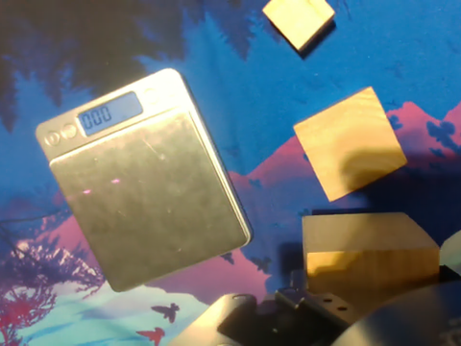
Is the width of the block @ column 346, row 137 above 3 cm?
Yes.
